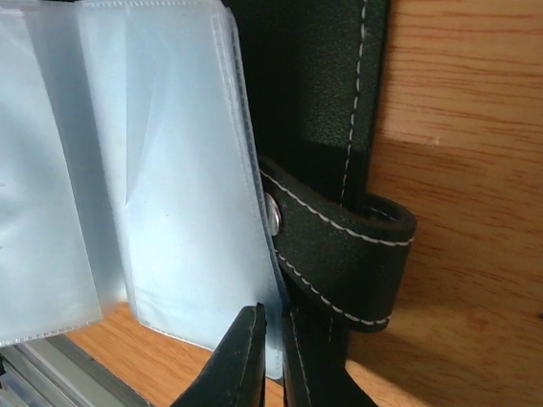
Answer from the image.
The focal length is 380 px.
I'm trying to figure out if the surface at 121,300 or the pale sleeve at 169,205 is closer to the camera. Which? The pale sleeve at 169,205
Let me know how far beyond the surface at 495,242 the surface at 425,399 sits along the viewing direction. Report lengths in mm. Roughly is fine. 20 mm
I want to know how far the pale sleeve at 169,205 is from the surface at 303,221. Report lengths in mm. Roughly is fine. 43 mm
